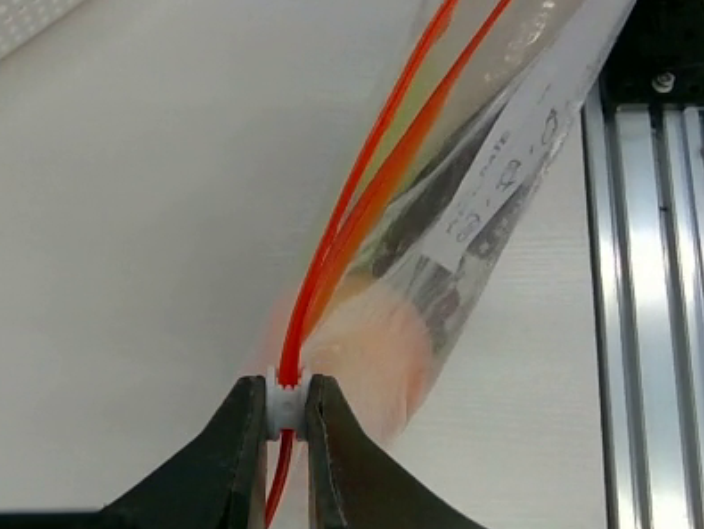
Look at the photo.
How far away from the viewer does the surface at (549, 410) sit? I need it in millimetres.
415 mm
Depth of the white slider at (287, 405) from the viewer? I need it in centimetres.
13.6 cm
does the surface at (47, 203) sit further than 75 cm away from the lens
no
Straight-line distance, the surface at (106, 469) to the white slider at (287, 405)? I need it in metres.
0.299 m
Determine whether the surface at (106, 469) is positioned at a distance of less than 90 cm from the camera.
yes
